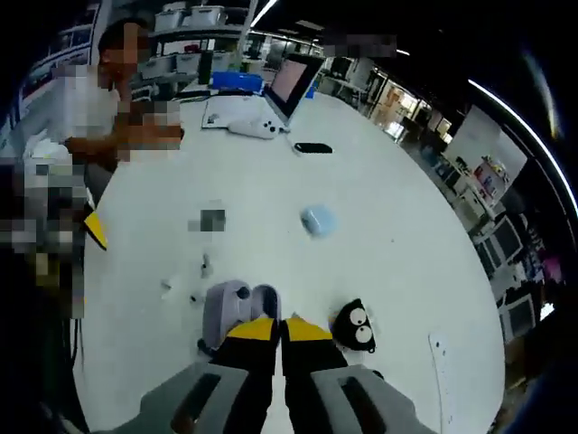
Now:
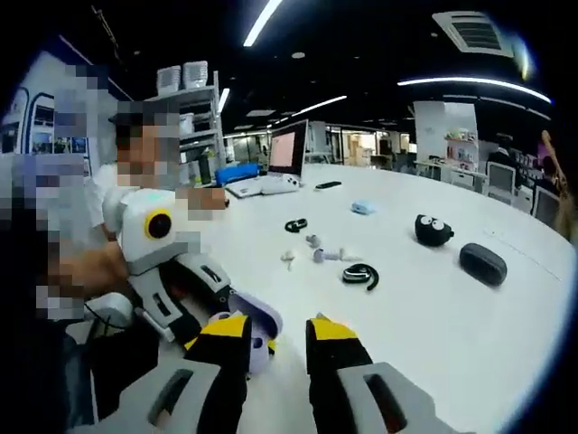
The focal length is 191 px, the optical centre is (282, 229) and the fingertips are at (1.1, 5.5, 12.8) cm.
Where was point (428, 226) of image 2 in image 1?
[353, 329]
